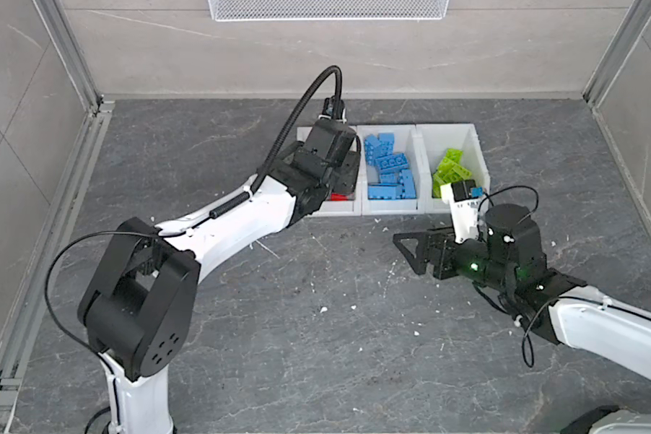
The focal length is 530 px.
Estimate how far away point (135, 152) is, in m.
1.137
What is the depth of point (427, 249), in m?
0.774
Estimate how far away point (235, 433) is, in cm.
79.0
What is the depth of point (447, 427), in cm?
79.8
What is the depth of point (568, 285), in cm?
65.1
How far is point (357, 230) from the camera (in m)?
1.011
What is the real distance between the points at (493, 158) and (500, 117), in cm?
13.1
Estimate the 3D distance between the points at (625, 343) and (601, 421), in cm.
18.9
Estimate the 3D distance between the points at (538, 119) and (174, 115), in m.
0.830
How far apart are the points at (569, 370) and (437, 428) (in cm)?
23.9
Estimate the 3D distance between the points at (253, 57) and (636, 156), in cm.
86.4
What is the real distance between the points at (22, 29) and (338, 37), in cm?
62.0
